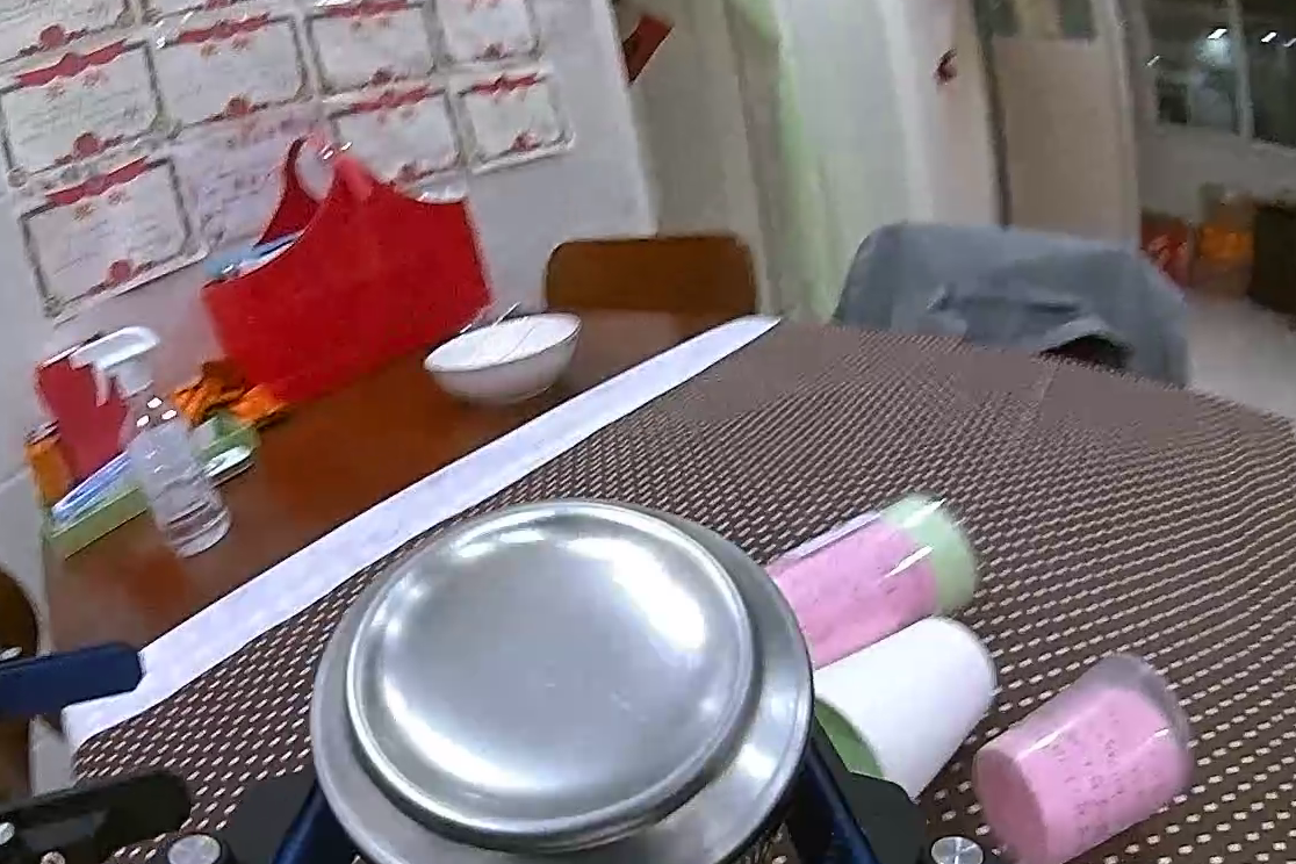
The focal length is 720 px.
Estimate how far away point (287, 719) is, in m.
0.372
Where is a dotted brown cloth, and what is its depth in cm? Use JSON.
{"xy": [1118, 483], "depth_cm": 39.6}
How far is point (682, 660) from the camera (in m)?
0.077
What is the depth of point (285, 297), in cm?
88.1
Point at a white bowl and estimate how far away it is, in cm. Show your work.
Position in the image: (531, 362)
Opposite edges: (439, 382), (577, 340)
Span in pixels = √((577 − 439)² + (382 − 340)²) = 144 px
Actual span ≈ 15.0 cm
Distance = focal length × actual span / span in pixels = 720 × 15.0 / 144 = 75.0 cm
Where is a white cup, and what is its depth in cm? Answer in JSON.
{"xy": [899, 704], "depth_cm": 22.5}
